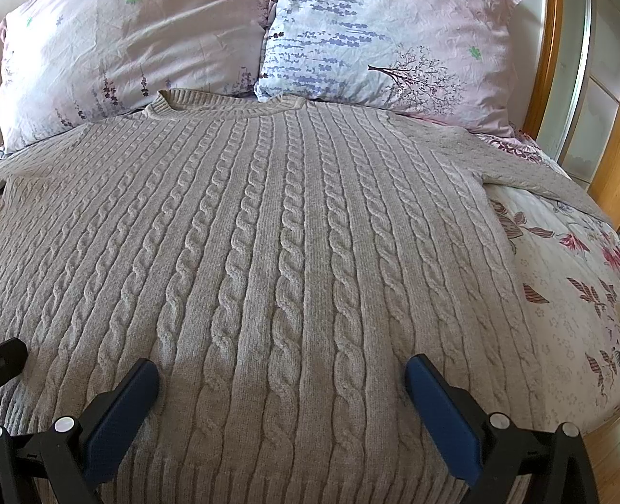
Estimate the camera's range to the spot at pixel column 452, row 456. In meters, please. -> 0.064 m
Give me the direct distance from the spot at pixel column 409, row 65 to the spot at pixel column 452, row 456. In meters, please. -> 0.427 m
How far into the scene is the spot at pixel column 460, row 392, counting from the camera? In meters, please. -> 0.080 m
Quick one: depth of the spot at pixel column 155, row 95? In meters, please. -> 0.354 m
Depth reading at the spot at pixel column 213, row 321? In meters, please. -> 0.121 m
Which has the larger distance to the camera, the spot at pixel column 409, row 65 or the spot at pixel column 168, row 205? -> The spot at pixel column 409, row 65
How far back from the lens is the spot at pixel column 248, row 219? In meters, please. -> 0.176 m
